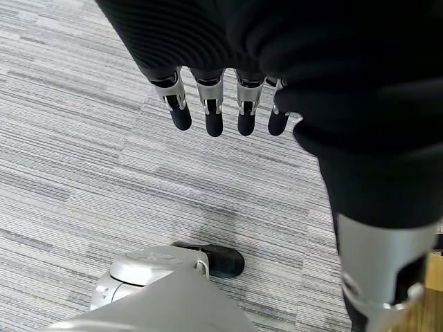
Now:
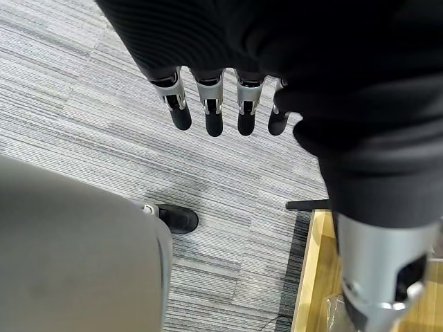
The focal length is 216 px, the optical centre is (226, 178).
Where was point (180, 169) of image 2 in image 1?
[222, 206]
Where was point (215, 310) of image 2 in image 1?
out of view
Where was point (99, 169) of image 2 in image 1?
[148, 211]
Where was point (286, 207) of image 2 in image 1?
hidden
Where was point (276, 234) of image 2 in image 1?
[334, 278]
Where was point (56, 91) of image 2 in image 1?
[113, 143]
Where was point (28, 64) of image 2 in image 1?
[90, 122]
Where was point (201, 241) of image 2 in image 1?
[248, 287]
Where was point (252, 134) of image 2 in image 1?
[294, 165]
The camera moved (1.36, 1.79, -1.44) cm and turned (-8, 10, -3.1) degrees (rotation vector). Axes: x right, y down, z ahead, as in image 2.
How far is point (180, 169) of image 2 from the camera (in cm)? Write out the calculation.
In image 1: (222, 206)
Lens distortion: small
With the camera's turn undone = (222, 206) rotated by (8, -10, 3.1) degrees = (183, 175)
Shift in y = 175 - 169 = 6 px, too small to triangulate
Estimated depth ≈ 57.8 cm
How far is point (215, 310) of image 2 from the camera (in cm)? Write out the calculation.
In image 1: out of view, so can't triangulate
Estimated depth ≈ 55.1 cm
